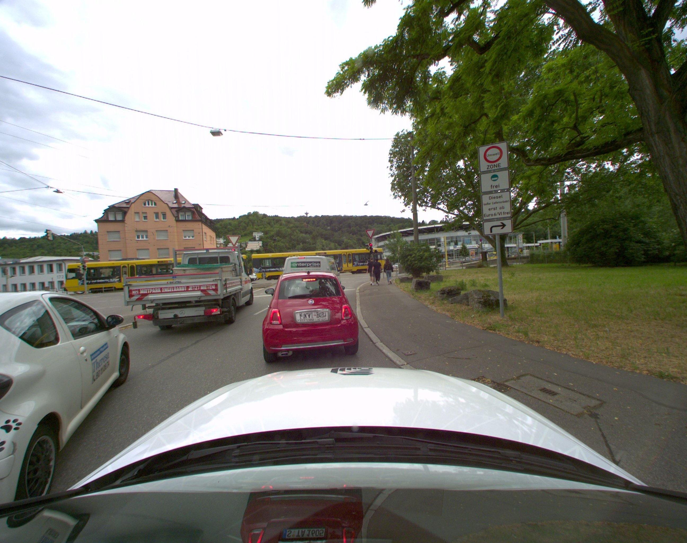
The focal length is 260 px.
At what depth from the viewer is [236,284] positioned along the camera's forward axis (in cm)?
814

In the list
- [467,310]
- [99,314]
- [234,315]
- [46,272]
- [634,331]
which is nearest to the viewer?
[99,314]

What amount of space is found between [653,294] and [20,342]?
11291 mm

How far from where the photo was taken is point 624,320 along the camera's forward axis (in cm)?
485

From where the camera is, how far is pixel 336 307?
14.2 ft

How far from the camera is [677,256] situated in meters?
16.2

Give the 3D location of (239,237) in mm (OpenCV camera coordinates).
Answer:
(-7279, -2168, 17163)

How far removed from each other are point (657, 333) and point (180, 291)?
9.22 metres

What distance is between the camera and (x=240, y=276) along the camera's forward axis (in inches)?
352

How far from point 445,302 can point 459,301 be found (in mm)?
427

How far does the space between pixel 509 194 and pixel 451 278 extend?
1166 cm

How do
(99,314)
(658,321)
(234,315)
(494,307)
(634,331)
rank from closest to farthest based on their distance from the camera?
1. (99,314)
2. (634,331)
3. (658,321)
4. (494,307)
5. (234,315)

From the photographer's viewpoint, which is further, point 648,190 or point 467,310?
point 648,190

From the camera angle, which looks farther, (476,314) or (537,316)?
(476,314)

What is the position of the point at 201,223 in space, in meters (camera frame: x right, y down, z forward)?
(-27.76, -8.70, 48.73)

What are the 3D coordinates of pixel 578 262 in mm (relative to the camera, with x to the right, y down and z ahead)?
(19215, -639, 21468)

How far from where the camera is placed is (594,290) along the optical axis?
7863 millimetres

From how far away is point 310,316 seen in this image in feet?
13.8

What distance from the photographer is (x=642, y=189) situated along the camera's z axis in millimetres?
17877

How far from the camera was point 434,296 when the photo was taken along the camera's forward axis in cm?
937

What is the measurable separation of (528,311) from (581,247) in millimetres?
19848

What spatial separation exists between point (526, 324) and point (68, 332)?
677cm

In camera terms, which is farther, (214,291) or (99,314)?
(214,291)
